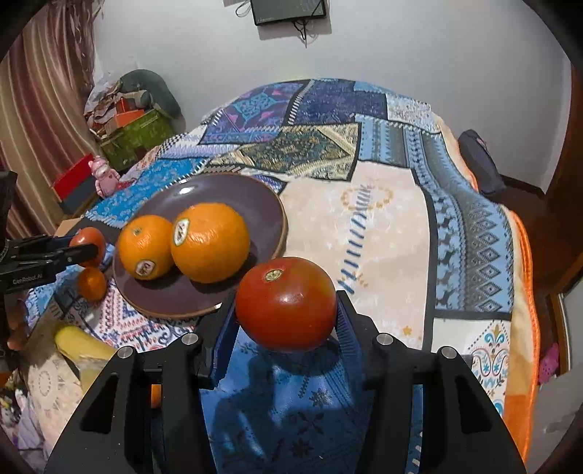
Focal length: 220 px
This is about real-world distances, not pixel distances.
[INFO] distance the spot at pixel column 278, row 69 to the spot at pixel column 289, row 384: 1453 mm
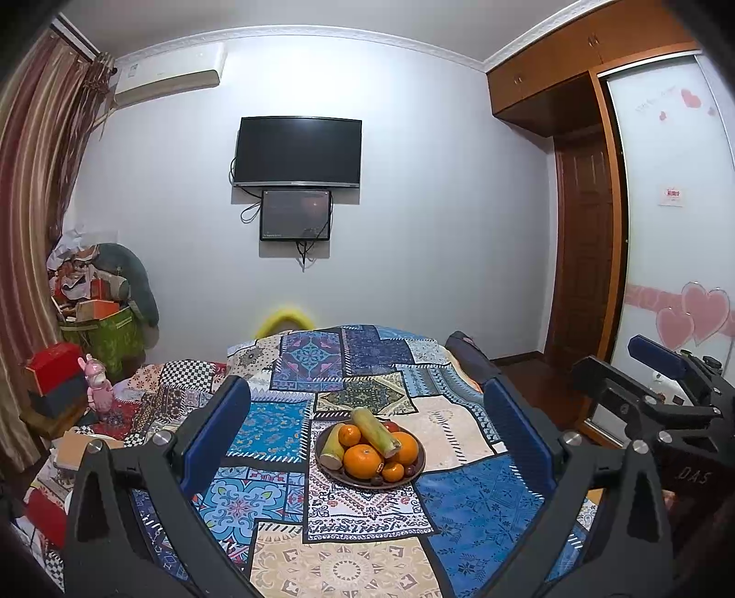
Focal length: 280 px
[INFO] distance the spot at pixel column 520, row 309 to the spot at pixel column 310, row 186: 1841 mm
